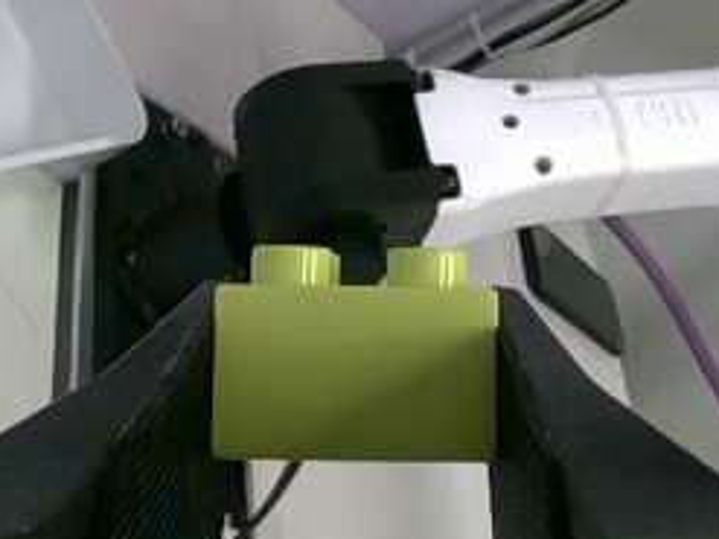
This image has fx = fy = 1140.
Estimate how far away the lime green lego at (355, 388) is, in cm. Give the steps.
Physical size ≈ 1.9 cm
Edge pixels: (354, 458), (357, 286)
Apparent size = sqrt((357 - 354)^2 + (458 - 286)^2) = 172 px
Distance from the camera = focal length * physical size / apparent size = 1140 * 1.9 / 172 = 12.6 cm
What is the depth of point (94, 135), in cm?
49.6
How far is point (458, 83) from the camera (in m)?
0.45
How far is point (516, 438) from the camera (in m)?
0.11
